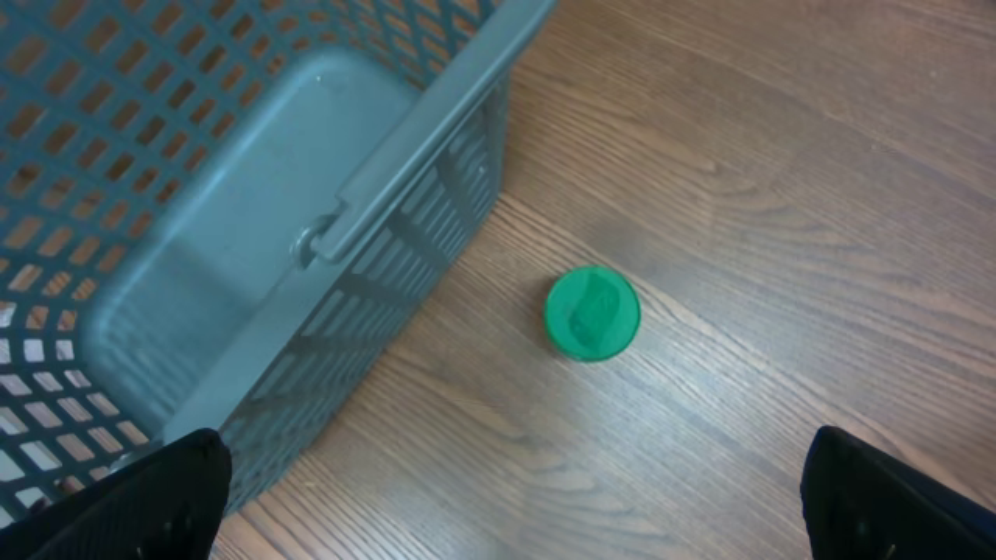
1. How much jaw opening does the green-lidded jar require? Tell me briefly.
Around 65 mm across.
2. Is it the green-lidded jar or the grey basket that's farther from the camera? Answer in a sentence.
The more distant is the grey basket.
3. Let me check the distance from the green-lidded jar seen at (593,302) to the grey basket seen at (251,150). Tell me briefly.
328 mm or so.
